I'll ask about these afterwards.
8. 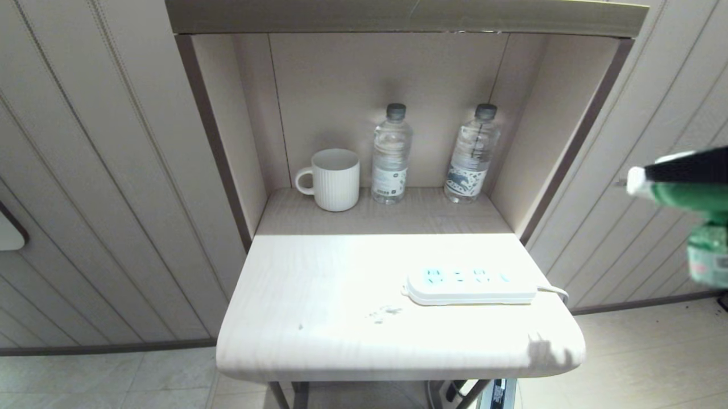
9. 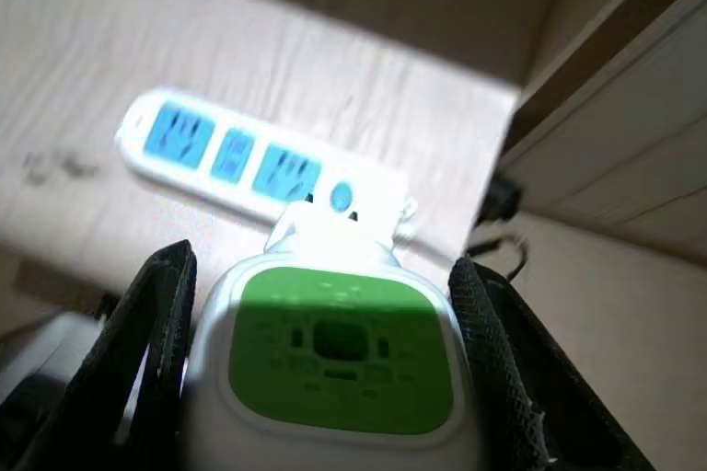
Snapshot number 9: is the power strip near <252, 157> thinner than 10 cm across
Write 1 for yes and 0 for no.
1

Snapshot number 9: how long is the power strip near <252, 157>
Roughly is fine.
About 17 cm

